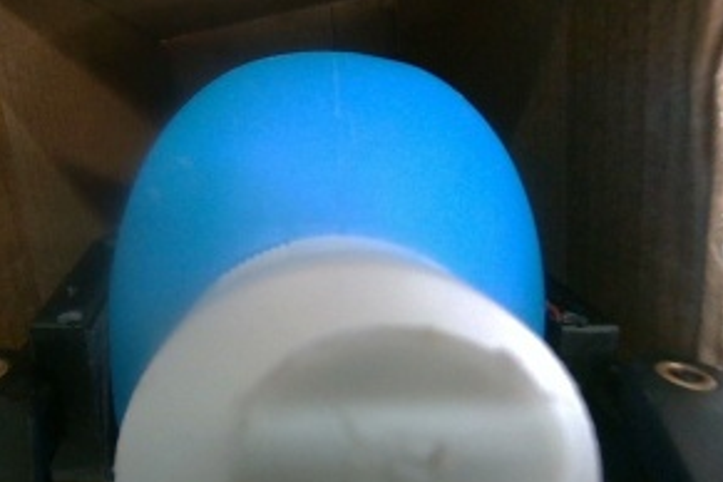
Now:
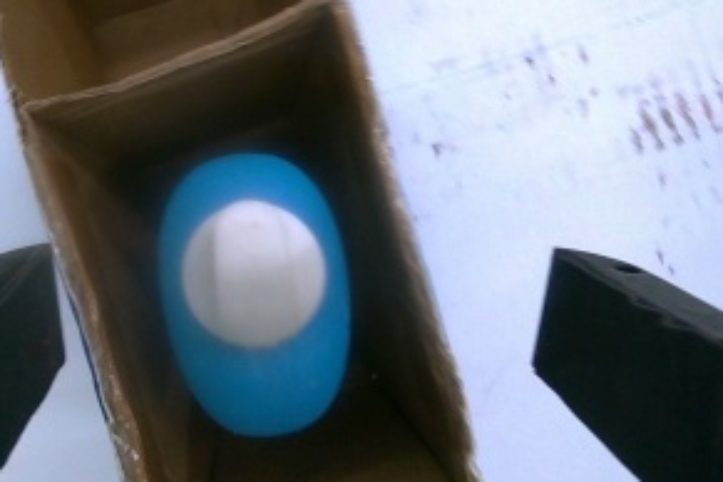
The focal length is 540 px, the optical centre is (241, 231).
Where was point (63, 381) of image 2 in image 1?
hidden
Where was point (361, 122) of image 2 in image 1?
[673, 17]
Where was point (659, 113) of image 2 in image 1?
out of view
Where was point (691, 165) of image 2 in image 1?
out of view
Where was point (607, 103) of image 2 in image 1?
out of view
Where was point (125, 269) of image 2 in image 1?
[88, 216]
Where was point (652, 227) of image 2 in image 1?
out of view
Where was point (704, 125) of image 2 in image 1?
out of view
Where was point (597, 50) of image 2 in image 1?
out of view
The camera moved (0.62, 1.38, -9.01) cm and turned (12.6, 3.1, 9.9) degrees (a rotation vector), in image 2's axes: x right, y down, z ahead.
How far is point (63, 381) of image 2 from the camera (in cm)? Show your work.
Same point in image 1: hidden, so can't triangulate
Depth by eye ≈ 31.7 cm
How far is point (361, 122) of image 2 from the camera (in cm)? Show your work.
Same point in image 1: (673, 17)
Lens distortion: small
With the camera's turn undone = (673, 17) rotated by (-12.6, -3.1, -9.9) degrees = (571, 90)
Parallax in x = 571 - 361 = 210 px
Pixels from centre = 571 - 241 = 330 px
Depth = (focal length · move right - pixels from centre · move ahead) / parallax = (540 · 0.62 - 330 · (-9.01)) / 210 = (334.8 - (-2973.3)) / 210 = 3308.1 / 210 = 15.8 cm
